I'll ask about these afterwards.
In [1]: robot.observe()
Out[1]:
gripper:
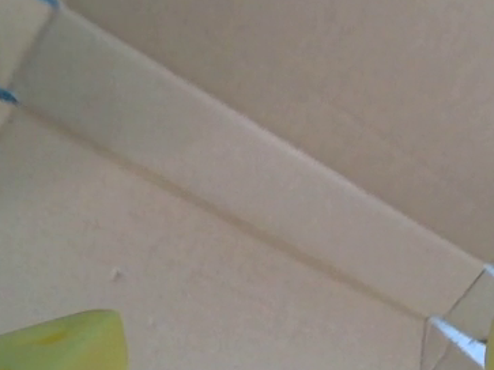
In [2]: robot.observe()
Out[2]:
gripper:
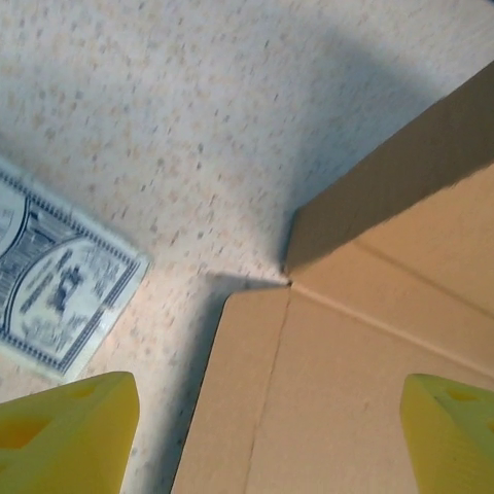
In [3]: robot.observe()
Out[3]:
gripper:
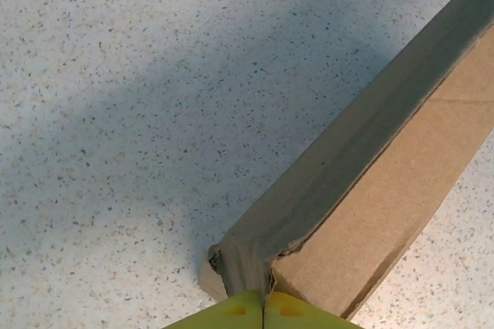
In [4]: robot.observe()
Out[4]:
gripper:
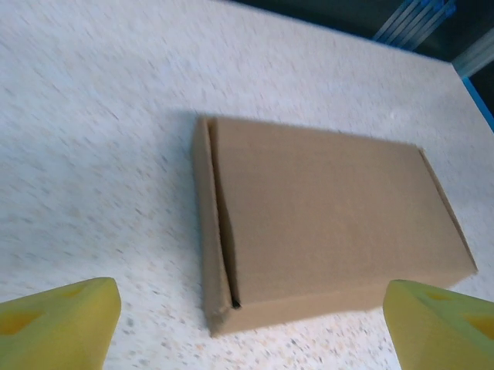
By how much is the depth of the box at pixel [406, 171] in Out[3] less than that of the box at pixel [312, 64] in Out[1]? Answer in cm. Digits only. 11.3
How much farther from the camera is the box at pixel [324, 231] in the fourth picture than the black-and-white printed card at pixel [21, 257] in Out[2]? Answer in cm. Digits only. 9.1
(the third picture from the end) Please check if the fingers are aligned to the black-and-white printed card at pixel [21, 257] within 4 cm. No.
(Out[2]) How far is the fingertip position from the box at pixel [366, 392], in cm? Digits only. 18.4
